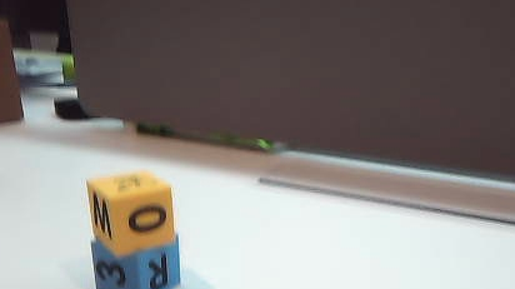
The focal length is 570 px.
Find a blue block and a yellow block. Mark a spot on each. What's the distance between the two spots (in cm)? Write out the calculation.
Blue block: pixel (138, 278), depth ≈ 45.7 cm
Yellow block: pixel (129, 203), depth ≈ 43.5 cm
Difference in the image plane ≈ 5.9 cm
Depth difference = 45.7 − 43.5 = 2.2 cm
Distance = √(difference in the image plane² + depth difference²) = √(5.9² + 2.2²) = 6.3 cm
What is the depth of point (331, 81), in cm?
79.9
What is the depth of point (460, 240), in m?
0.61
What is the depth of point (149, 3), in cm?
86.8
